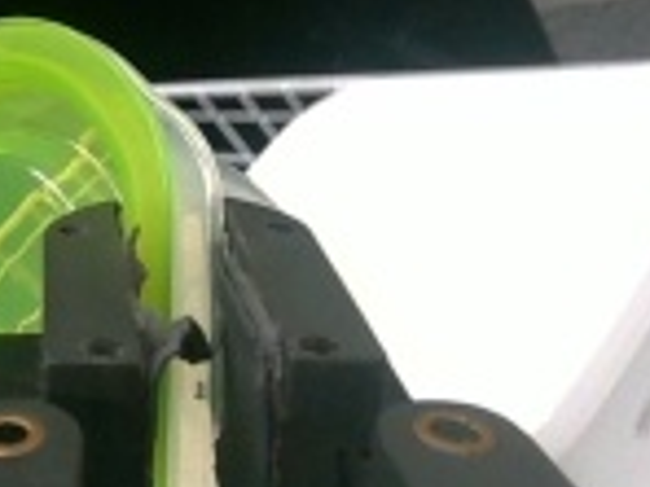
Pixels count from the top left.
The estimated depth of the spot at pixel (542, 357) from the camera is 19.2 cm.
The depth of the spot at pixel (590, 217) is 21.0 cm.
The distance from the camera to the spot at pixel (612, 19) exceeds that to the spot at pixel (147, 37) by 44.0 cm.
Of the spot at pixel (621, 50) and the spot at pixel (353, 375), the one with the larger depth is the spot at pixel (621, 50).
The spot at pixel (318, 467) lies at roughly 8.2 cm from the camera.
The spot at pixel (612, 19) and the spot at pixel (542, 357) are 173.1 cm apart.
